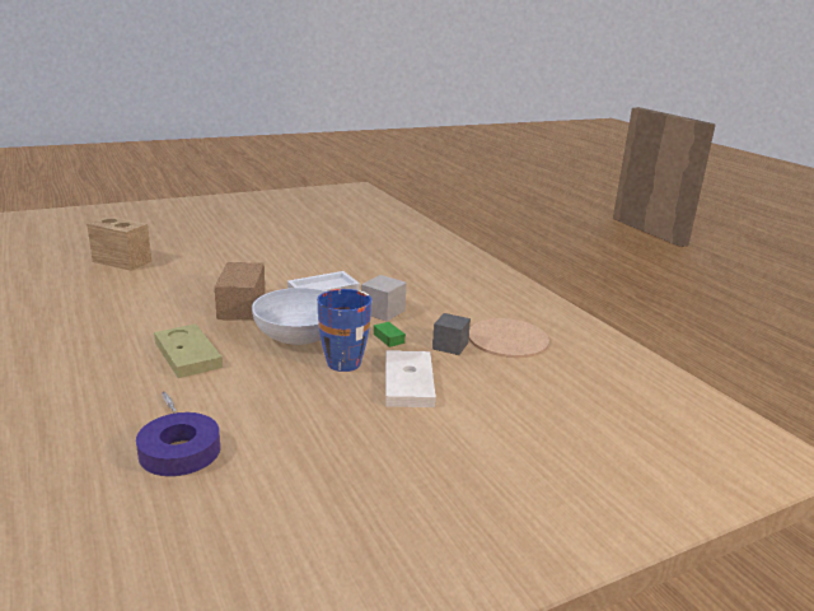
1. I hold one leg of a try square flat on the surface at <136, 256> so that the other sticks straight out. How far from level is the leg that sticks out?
0 degrees.
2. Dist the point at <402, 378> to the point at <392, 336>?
4 in.
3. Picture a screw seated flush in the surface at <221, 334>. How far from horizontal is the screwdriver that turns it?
90 degrees.
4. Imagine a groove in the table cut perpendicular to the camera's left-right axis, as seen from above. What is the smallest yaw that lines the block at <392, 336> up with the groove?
34 degrees.
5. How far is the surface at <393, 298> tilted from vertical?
0 degrees.
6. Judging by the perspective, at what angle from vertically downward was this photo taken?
66 degrees.
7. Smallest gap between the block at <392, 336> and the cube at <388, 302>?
1 in.
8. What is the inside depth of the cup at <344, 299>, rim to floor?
3 in.
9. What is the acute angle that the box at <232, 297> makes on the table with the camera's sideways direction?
87 degrees.
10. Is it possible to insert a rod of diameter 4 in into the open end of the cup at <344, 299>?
No.
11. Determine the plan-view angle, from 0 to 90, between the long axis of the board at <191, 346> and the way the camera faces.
34 degrees.
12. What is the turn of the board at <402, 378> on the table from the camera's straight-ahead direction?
3 degrees.
